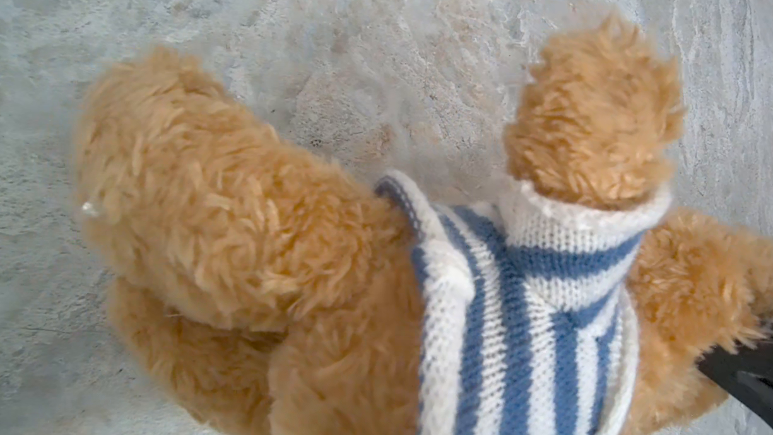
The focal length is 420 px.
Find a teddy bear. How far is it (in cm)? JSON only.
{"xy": [399, 338], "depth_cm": 10.6}
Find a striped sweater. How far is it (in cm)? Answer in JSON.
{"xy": [521, 267], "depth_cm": 11.0}
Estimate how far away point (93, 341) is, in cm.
19.2
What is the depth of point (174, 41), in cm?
22.9
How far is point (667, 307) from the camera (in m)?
0.149
